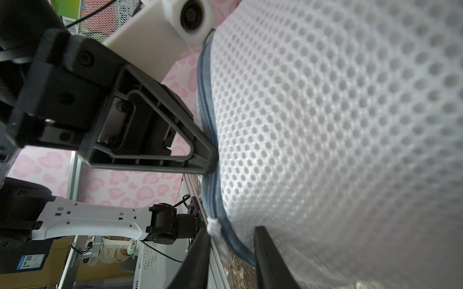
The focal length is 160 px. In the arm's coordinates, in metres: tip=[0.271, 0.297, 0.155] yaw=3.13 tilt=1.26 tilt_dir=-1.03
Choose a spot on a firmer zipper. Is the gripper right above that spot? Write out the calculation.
Firmer zipper: at (210, 119)
Going straight down, the gripper lands at: (230, 237)
Offset right in the image: about 0.024 m, ignoring height (the point only appears left of the landing spot because of the viewpoint)
Offset up in the image: about 0.053 m
Image right, in the arm's axes = (cos(yaw), sin(yaw)) = (cos(3.13), sin(3.13)) = (-1.000, 0.012)
Image up, in the arm's axes = (-sin(yaw), cos(yaw)) = (-0.012, -1.000)
Move = offset right * image right + offset up * image up = 0.024 * (-1.000, 0.012) + 0.053 * (-0.012, -1.000) = (-0.025, -0.053) m
Target = tip + move = (0.271, 0.297) + (-0.025, -0.053) = (0.246, 0.244) m
Distance to move = sqrt((-0.025)^2 + (-0.053)^2) = 0.059 m
Lined up (within 0.02 m)? 0.059 >= 0.02, so no
